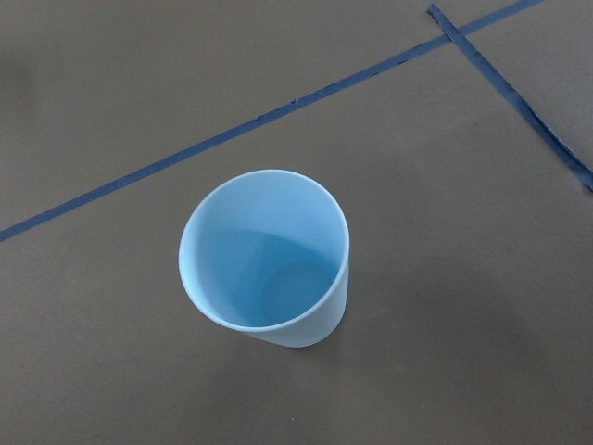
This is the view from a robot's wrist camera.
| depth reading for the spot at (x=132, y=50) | 40.5 centimeters |
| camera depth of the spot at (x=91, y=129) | 36.8 centimeters |
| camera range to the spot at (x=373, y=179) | 28.8 centimeters |
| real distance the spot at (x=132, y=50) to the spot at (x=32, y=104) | 10.5 centimeters |
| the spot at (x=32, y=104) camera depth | 39.9 centimeters |
